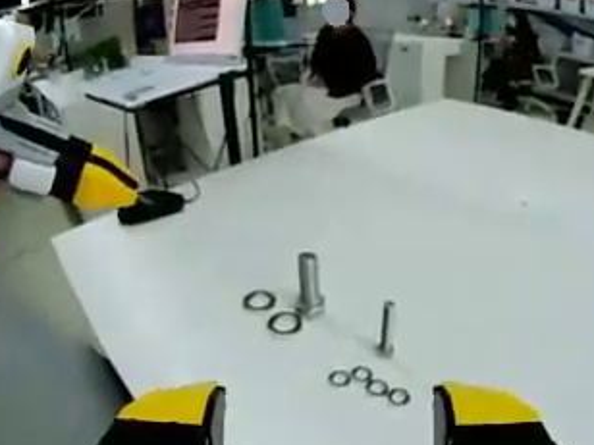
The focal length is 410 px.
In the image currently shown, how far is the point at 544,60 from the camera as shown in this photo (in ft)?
11.36

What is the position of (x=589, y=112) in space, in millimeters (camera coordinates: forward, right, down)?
(3451, 3139, -1162)

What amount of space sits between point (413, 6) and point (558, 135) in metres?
4.83

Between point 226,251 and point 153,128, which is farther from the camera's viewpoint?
point 153,128

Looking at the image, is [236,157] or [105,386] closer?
[105,386]

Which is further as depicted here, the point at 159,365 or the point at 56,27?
the point at 56,27

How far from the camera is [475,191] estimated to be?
61.5 centimetres

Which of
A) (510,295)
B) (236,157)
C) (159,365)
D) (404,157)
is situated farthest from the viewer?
(236,157)

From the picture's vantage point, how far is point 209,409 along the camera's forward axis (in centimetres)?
9.2

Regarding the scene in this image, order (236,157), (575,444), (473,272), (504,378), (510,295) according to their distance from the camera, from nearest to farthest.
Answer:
(575,444) < (504,378) < (510,295) < (473,272) < (236,157)

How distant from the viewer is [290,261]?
1.602 feet

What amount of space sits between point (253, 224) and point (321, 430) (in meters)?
0.34

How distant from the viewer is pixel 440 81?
3.33 metres

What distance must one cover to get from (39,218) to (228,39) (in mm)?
2225

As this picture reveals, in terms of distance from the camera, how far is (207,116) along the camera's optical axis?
230.1 cm

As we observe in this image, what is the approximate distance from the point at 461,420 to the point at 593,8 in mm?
5152

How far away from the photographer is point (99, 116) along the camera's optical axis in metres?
1.89

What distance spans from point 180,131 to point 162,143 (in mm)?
137

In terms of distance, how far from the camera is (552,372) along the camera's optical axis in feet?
0.97

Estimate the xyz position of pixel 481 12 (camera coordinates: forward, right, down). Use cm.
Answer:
(311.4, 168.5, -192.9)

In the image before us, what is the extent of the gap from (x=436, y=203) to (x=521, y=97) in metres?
3.84

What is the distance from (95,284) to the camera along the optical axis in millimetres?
463

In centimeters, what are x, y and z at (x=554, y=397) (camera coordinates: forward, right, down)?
(27.1, 21.5, 15.1)
